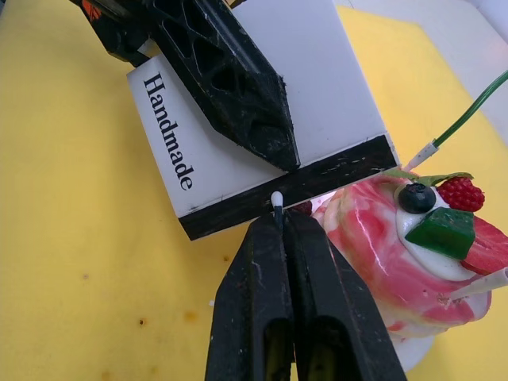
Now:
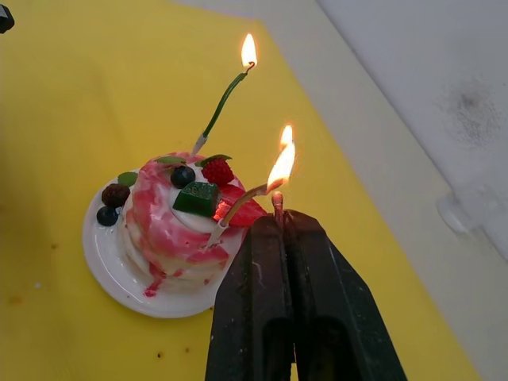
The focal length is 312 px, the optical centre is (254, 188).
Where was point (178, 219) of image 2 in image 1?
[413, 255]
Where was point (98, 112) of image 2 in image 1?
hidden
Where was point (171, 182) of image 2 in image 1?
[399, 203]
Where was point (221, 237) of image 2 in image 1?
[466, 289]
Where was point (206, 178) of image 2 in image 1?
[448, 204]
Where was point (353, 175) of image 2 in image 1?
out of view
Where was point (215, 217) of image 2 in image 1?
[467, 261]
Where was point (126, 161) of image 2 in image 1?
hidden
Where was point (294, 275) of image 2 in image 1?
on the gripper
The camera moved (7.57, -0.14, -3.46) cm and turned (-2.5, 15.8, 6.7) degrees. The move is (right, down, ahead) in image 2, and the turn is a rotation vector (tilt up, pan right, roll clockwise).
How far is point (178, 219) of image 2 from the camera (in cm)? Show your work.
Same point in image 1: (413, 255)
Lens distortion: small
With the camera's turn undone = (413, 255) rotated by (2.5, -15.8, -6.7) degrees = (320, 223)
Parallax in x = 320 − 178 = 142 px
Pixels from centre = 320 − 254 = 66 px
Depth = (focal length × move right − pixels from centre × move ahead) ÷ parallax = (312 × 7.57 − 66 × (-3.46)) ÷ 142 = (2361.84 − (-228.36)) ÷ 142 = 2590.2 ÷ 142 = 18.2 cm
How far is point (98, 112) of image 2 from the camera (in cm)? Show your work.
Same point in image 1: hidden, so can't triangulate
Estimated depth ≈ 30.0 cm
